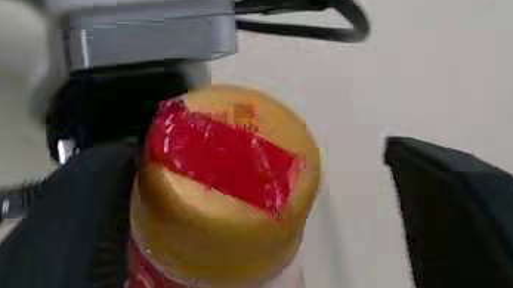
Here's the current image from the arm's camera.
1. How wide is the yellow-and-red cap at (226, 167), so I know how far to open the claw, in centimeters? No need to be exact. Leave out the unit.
3
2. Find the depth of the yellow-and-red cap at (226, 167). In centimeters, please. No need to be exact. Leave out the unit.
10
